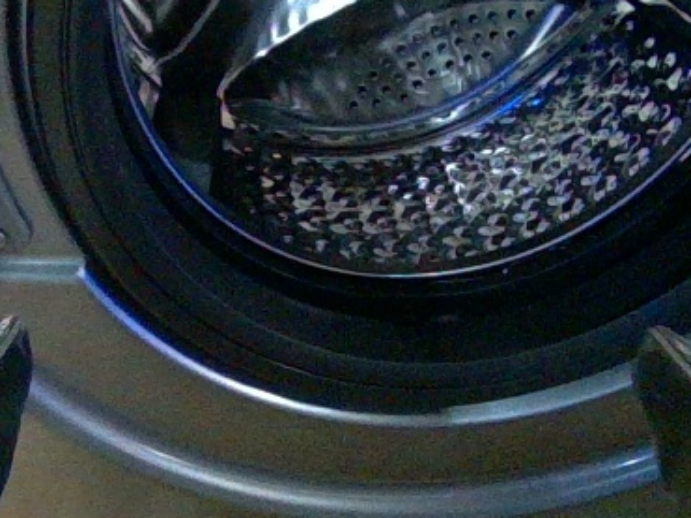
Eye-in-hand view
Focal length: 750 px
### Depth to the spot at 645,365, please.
Estimated at 4.1 inches.

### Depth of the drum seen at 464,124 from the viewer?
Depth: 30.0 inches.

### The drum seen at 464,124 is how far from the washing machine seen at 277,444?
That's roughly 18.1 inches.

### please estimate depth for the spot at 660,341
Looks like 3.9 inches.

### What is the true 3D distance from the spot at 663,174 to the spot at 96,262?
About 11.9 inches.

